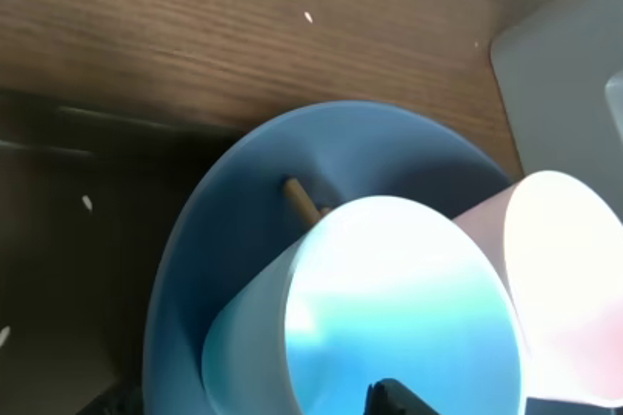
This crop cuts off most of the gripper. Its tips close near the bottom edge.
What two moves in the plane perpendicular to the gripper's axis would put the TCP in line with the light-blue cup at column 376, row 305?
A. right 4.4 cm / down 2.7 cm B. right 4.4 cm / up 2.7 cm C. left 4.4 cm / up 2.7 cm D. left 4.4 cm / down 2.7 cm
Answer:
A
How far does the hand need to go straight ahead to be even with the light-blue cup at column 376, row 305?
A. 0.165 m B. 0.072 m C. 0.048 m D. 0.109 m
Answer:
B
